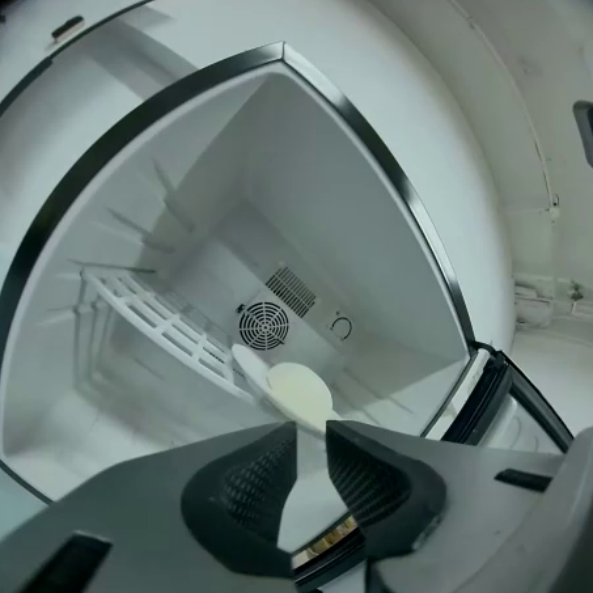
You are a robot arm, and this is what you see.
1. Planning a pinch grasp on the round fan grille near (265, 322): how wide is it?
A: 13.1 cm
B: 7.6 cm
B
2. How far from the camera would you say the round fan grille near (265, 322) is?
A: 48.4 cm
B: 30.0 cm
B
